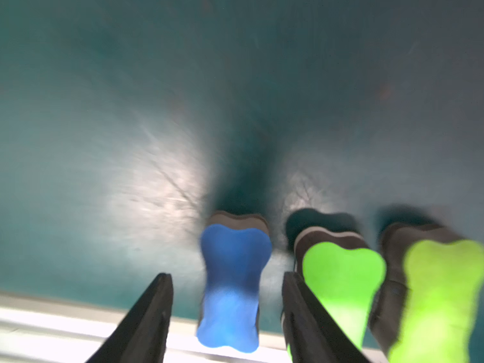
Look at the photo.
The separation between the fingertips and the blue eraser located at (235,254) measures 20 millimeters.
